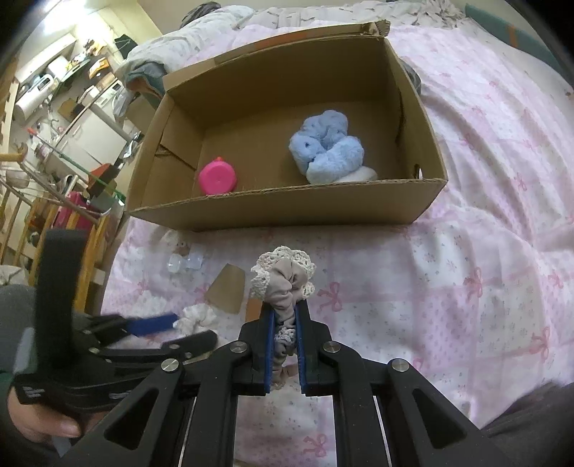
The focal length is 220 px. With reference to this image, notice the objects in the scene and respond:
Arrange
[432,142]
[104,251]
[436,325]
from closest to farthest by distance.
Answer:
1. [432,142]
2. [436,325]
3. [104,251]

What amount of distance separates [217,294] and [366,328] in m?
0.140

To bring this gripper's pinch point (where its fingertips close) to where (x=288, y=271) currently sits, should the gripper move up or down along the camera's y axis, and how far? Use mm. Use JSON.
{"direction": "up", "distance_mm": 25}

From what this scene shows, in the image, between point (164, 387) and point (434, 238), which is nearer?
point (164, 387)

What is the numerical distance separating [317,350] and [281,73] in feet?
0.902

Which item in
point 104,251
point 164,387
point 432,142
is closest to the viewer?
point 164,387

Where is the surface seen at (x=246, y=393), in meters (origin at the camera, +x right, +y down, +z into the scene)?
(-0.014, 0.051, 0.065)

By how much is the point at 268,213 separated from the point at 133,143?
2.518 meters

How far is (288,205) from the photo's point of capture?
0.158m

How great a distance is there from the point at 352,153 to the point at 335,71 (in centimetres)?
12.1

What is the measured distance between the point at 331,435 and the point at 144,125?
1165 mm

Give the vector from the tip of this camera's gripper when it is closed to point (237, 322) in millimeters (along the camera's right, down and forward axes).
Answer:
(-47, 34, 69)

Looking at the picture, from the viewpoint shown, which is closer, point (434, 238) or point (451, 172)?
point (434, 238)

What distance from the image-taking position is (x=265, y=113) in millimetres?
272

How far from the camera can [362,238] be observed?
0.603ft

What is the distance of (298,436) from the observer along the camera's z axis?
0.131 metres

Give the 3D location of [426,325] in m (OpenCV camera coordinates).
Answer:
(0.108, 0.059, 0.138)

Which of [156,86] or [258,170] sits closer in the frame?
[258,170]

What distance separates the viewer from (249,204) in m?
0.158

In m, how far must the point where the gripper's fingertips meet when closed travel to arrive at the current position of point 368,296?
0.074

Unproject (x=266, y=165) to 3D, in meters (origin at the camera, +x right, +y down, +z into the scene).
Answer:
(-0.023, -0.100, 0.254)

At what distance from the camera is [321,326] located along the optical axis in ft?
0.303

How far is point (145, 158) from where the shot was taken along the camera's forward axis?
202 mm

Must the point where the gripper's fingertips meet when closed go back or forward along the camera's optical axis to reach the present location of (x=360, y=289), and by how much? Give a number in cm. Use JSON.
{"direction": "forward", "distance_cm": 4.0}

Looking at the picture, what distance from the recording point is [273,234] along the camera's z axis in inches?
8.49

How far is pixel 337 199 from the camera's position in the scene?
0.142 meters

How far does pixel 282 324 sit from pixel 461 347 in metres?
0.150
